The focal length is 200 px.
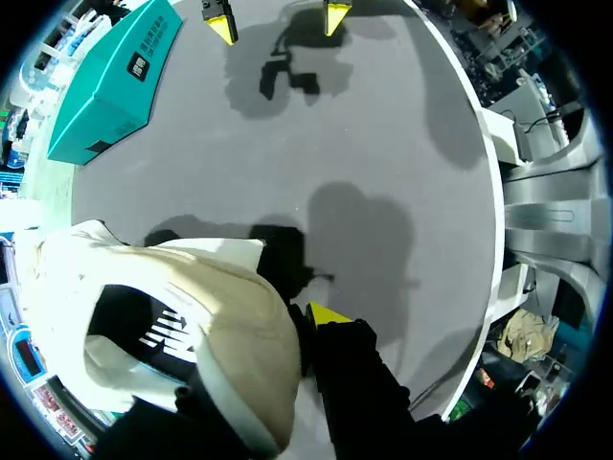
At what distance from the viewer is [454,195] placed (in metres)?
0.24

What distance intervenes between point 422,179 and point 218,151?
286 mm

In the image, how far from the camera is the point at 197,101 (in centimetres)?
24.9

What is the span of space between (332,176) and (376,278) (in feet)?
0.47

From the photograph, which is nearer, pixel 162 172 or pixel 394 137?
pixel 394 137

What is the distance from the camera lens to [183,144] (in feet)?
0.83

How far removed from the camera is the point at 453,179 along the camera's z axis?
0.24 metres

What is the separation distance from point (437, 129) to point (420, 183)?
103 millimetres

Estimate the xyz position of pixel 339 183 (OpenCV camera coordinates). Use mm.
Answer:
(49, -57, 246)

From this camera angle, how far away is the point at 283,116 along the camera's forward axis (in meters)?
0.24

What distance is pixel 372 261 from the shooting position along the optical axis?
0.25 m

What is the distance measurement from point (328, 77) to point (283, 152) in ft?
0.47

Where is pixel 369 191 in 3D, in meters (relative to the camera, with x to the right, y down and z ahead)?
(0.088, -0.049, 0.244)

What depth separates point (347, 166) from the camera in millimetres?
244

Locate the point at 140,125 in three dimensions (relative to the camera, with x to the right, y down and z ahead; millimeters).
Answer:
(-290, -190, 245)

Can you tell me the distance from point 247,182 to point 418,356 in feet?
1.27

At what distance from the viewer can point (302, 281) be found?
25.5cm

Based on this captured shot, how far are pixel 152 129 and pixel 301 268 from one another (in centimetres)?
34.6

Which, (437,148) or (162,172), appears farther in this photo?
(162,172)

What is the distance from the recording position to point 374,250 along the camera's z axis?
0.813ft
